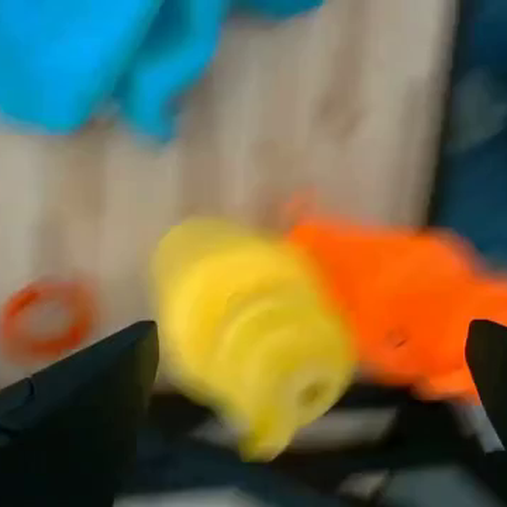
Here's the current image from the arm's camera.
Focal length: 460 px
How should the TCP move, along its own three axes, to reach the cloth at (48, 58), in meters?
Left by 0.130 m, up by 0.073 m, forward by 0.162 m.
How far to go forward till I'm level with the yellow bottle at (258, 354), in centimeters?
2.5 cm.
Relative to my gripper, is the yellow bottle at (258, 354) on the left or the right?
Left.
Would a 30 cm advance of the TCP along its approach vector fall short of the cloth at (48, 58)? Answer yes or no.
No.
